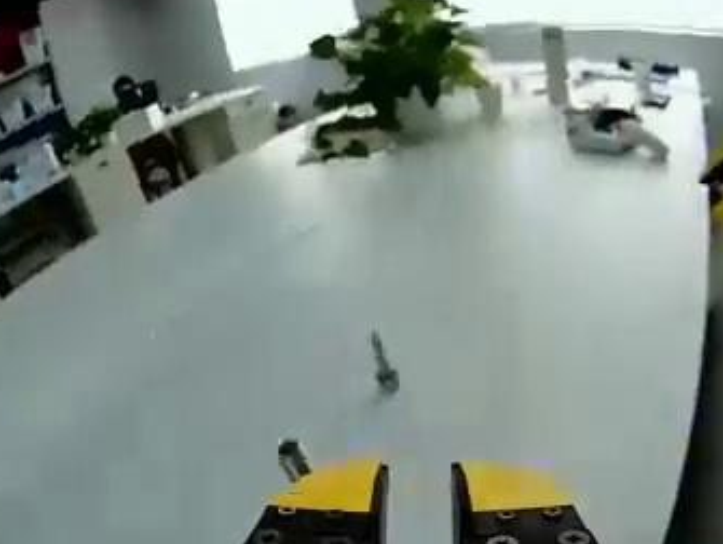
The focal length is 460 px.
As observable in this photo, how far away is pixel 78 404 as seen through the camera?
0.463 metres

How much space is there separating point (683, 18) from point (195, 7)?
460.6cm

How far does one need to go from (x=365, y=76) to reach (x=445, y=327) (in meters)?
0.732

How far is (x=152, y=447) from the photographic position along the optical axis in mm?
386

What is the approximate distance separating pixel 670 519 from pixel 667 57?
2.453 meters

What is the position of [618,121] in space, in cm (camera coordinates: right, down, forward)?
(53.7, -31.9, 81.6)

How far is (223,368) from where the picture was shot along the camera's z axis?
47.1 centimetres

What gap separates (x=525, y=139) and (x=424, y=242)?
46.8 centimetres

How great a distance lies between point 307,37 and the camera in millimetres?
3486

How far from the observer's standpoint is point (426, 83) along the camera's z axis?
91.2 centimetres

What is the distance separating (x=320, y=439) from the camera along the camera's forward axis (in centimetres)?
36.3

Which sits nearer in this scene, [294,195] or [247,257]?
[247,257]

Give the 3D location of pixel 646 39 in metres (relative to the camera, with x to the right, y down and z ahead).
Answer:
(1.464, -1.228, 1.820)

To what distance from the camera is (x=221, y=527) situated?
0.986 ft

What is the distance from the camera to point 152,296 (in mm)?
655

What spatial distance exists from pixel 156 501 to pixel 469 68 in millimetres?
1074

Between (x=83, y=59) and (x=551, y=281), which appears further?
(x=83, y=59)

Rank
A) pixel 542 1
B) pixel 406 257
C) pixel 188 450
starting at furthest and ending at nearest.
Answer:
pixel 542 1
pixel 406 257
pixel 188 450

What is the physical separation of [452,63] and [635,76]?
70.0cm

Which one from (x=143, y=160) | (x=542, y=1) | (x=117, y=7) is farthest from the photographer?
(x=117, y=7)

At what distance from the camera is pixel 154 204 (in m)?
1.106

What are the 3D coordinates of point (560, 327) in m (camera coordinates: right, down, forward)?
(0.189, 0.054, 0.406)

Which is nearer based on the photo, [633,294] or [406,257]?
[633,294]
